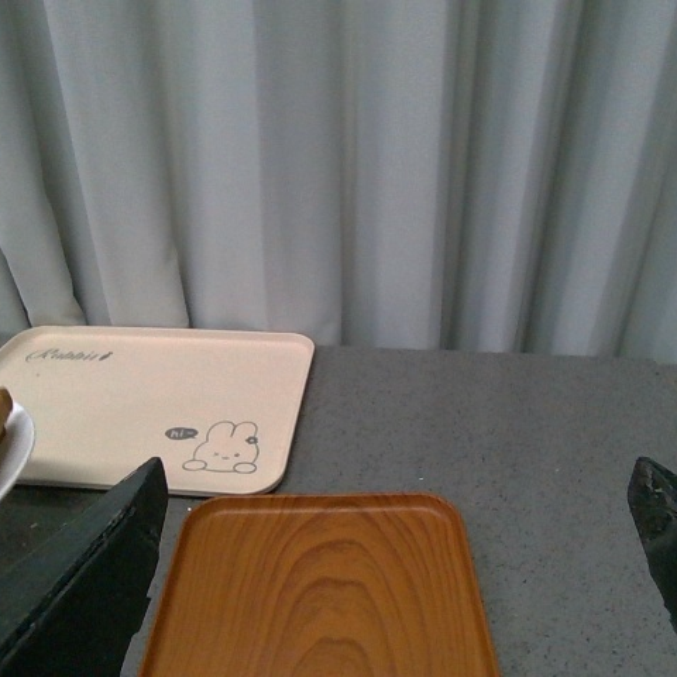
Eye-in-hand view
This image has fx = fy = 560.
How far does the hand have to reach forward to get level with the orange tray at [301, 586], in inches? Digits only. 7.2
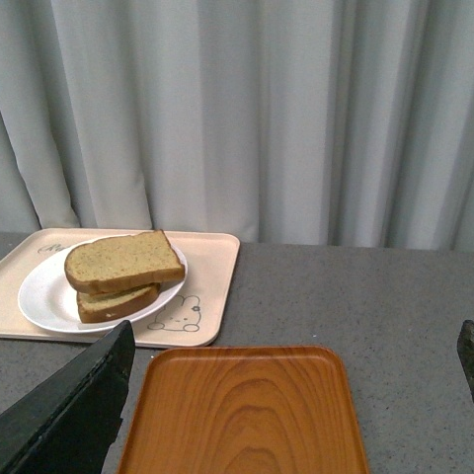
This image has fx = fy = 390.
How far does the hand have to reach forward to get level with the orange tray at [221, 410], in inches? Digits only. 7.2
